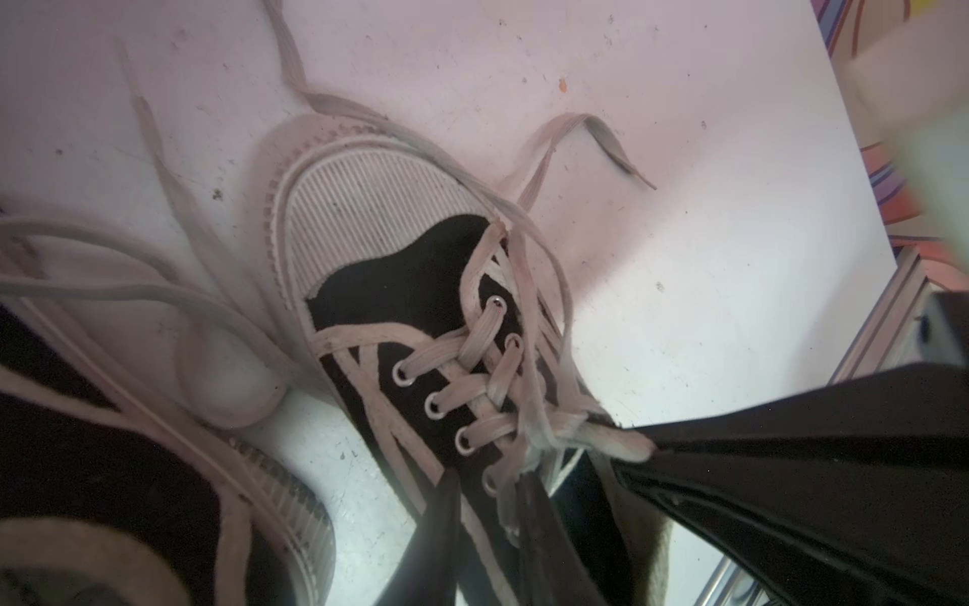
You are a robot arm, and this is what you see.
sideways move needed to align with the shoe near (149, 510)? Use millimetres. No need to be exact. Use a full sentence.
The arm's lateral step to align the jaws with the shoe near (149, 510) is 75 millimetres left.
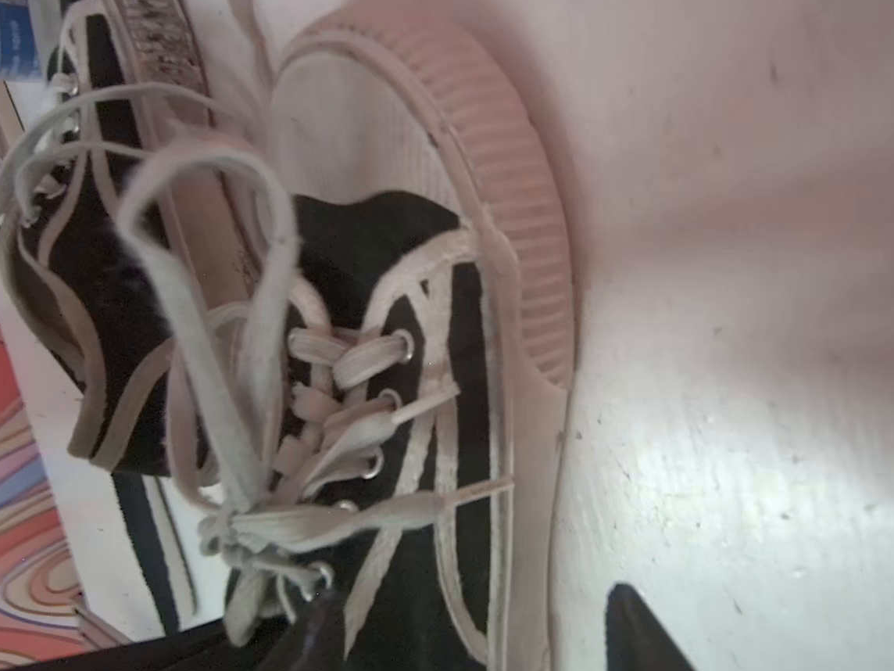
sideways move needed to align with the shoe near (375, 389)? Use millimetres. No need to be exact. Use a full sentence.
The arm's lateral step to align the jaws with the shoe near (375, 389) is 31 millimetres left.
